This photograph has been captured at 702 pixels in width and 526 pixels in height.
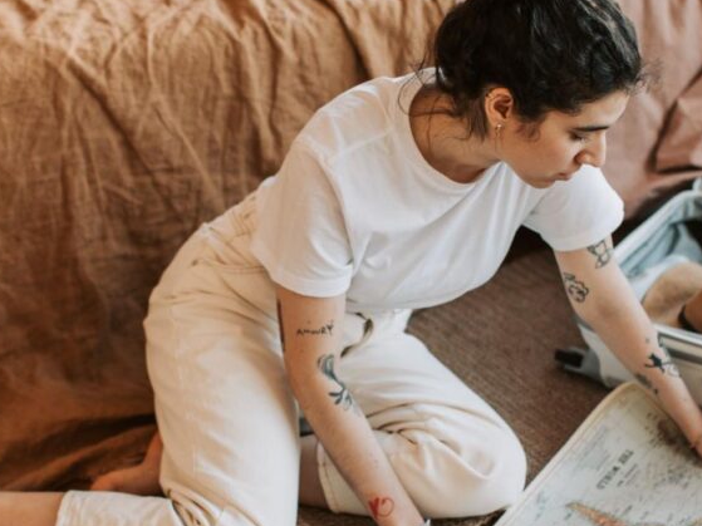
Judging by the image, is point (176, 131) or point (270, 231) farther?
point (176, 131)

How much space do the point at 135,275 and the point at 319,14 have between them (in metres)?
0.46

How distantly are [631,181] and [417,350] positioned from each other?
64cm

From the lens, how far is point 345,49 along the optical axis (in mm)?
1974

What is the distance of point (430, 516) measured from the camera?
168cm

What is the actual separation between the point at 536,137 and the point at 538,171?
0.16 feet

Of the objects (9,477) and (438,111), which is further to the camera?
(9,477)

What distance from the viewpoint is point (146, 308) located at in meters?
1.94

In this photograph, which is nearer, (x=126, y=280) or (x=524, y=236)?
(x=126, y=280)

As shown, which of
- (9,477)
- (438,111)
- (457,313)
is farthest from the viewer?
(457,313)

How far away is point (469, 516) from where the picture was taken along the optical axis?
1.70 m

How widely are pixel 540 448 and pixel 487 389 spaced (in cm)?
15

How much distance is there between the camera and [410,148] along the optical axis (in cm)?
152

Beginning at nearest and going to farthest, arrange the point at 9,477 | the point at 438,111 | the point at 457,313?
the point at 438,111 → the point at 9,477 → the point at 457,313

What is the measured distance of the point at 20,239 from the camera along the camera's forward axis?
1819 millimetres

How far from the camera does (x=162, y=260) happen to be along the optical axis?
6.32 ft

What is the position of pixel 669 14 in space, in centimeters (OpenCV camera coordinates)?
(52, -40, 224)

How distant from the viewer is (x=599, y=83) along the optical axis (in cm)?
135

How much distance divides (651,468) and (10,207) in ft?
2.98

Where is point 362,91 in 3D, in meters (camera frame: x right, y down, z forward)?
(0.01, -0.19, 1.56)

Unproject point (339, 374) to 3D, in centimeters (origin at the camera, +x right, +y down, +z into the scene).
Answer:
(-1, 14, 167)

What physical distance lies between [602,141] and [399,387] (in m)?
0.45

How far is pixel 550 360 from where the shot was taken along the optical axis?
203 centimetres
